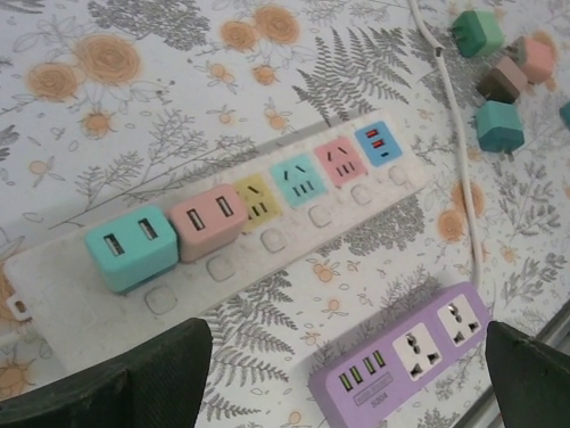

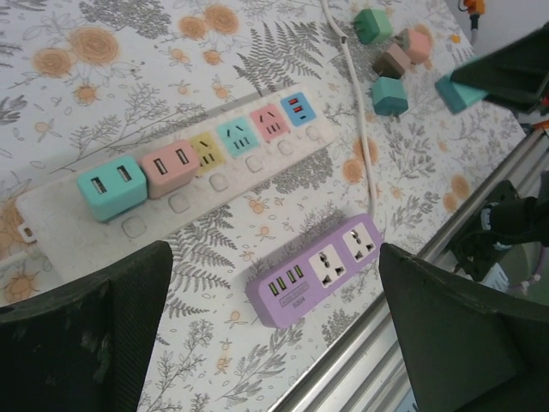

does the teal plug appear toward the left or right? Right.
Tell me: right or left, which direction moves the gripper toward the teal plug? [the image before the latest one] Right.
